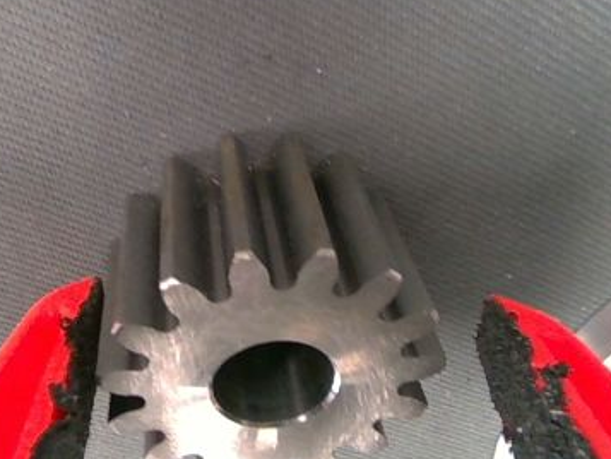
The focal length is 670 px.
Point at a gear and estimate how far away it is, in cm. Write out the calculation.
Pixel: (267, 315)
Edge pixels: (103, 339), (419, 278)
Apparent size = √((419 - 103)² + (339 - 278)²) = 322 px
Actual size ≈ 4.1 cm
Distance from the camera = focal length × actual size / apparent size = 670 × 4.1 / 322 = 8.5 cm
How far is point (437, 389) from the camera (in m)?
0.120
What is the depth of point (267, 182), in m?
0.090
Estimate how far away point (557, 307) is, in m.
0.111
